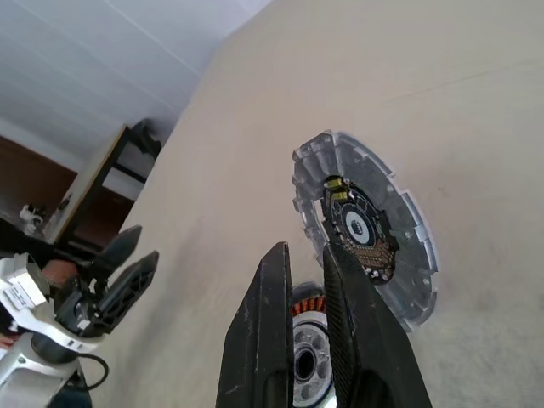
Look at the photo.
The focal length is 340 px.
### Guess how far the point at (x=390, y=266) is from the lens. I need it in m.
0.122 meters

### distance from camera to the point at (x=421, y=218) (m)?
0.105 meters

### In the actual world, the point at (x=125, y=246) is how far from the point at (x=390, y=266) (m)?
0.311 meters

